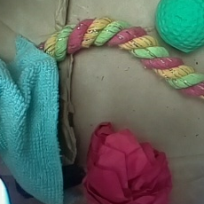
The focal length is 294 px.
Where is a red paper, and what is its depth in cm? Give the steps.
Pixel: (129, 181)
Edges: (87, 165), (171, 180)
Size in the image = √((171 - 87)² + (180 - 165)²) = 85 px
Real size ≈ 5.6 cm
Depth = focal length · real size / size in the image = 294 · 5.6 / 85 = 19.4 cm
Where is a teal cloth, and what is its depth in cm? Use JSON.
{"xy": [4, 109], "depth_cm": 14.6}
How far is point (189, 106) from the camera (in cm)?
20.7
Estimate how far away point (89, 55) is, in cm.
20.5
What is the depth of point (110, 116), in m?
0.206
